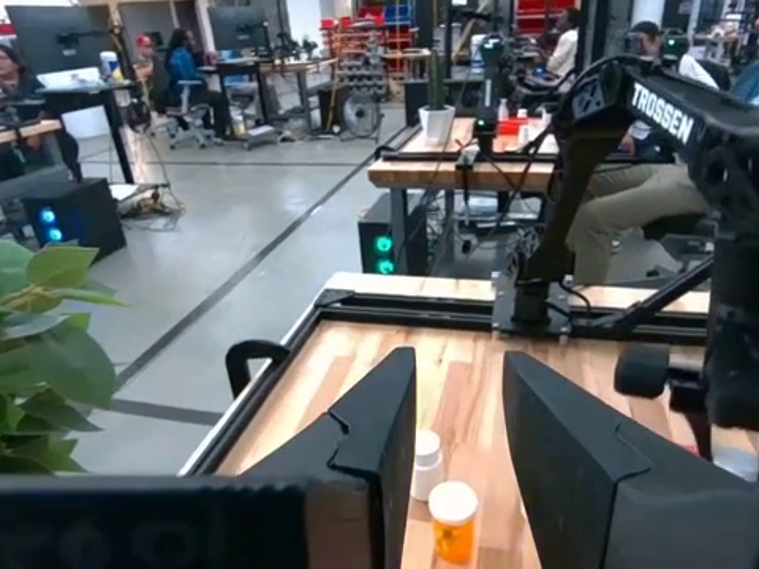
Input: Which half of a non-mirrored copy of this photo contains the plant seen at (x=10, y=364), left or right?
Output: Left.
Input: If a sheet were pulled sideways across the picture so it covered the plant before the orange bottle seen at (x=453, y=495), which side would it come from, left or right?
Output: Left.
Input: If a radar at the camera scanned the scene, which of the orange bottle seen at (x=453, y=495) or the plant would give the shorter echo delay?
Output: The plant.
